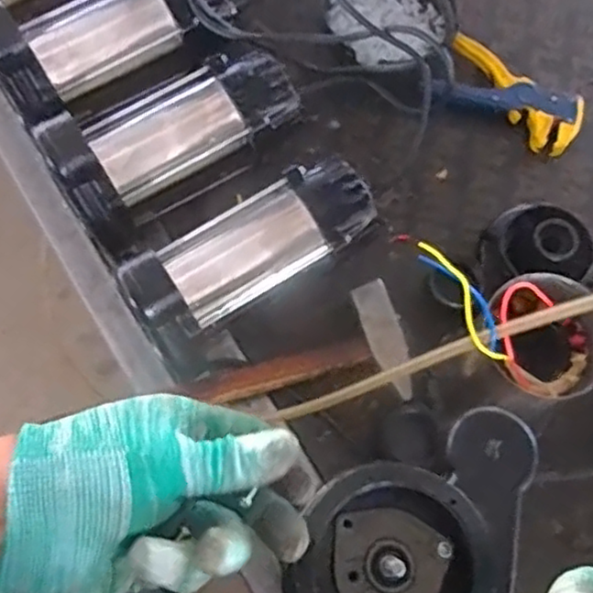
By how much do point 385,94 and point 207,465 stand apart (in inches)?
19.80

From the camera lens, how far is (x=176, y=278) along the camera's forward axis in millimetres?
574

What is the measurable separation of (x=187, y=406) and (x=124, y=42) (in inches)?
17.41

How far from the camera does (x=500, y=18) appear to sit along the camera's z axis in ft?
2.47

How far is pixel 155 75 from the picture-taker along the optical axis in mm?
663

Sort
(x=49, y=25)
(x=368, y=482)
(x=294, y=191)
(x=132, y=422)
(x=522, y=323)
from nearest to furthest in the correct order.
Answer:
(x=132, y=422), (x=368, y=482), (x=522, y=323), (x=294, y=191), (x=49, y=25)

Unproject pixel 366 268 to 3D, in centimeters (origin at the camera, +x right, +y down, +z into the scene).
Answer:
(6.9, -2.8, 66.4)

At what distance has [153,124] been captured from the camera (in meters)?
0.62

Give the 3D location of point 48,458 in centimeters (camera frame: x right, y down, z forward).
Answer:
(-10.2, 6.7, 27.8)

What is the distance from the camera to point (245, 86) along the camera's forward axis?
24.84 inches

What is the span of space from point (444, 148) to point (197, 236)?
0.922 ft

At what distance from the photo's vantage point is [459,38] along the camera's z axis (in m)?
0.72

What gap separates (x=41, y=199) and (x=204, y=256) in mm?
211

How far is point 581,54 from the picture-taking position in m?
0.75

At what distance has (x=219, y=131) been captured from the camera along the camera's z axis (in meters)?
0.62

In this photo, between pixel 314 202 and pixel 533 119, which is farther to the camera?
pixel 533 119

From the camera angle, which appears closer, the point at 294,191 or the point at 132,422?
the point at 132,422

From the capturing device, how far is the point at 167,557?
0.938 ft

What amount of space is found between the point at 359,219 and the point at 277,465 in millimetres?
334

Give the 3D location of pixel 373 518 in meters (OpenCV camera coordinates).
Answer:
(0.045, 0.129, 0.387)

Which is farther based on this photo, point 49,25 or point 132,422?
point 49,25

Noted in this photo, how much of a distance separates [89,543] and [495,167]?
1.847ft

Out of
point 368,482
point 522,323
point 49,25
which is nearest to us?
point 368,482
